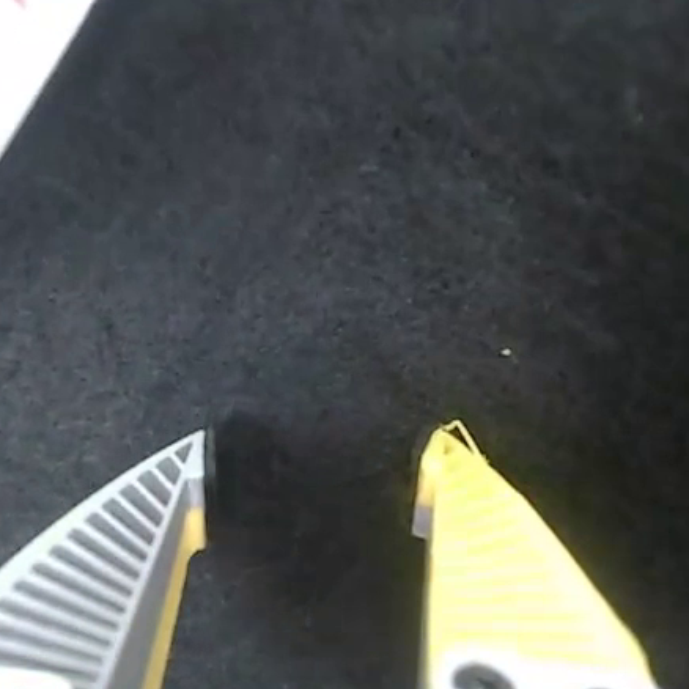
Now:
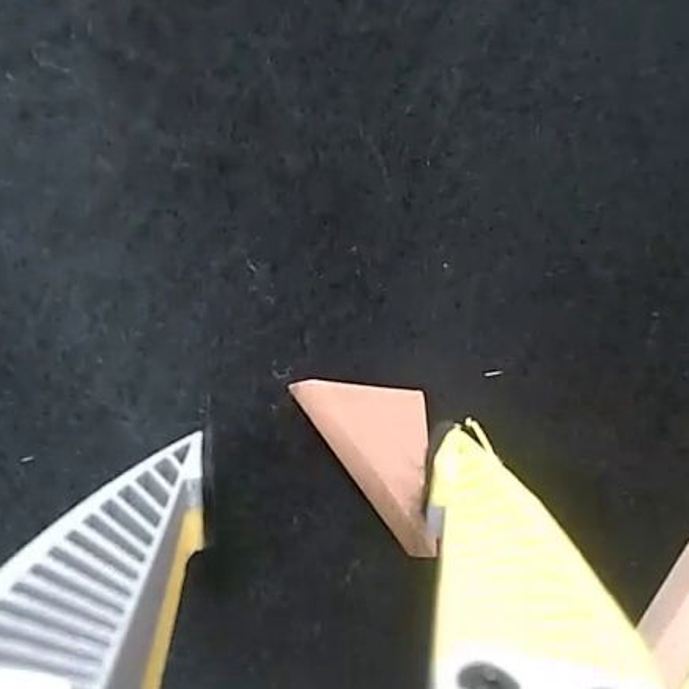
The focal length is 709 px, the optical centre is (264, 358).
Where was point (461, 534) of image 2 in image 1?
on the gripper
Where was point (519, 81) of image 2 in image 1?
out of view
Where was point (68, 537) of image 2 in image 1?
on the gripper
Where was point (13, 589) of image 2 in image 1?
on the gripper
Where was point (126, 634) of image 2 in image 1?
on the gripper
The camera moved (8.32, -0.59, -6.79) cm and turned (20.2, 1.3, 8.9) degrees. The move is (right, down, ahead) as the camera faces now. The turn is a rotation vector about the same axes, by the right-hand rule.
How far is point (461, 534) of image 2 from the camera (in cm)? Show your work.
Same point in image 1: it moves with the camera, so can't triangulate
Depth by eye ≈ 10.6 cm
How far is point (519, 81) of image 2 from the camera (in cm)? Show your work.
Same point in image 1: out of view, so can't triangulate
Depth by eye ≈ 17.6 cm
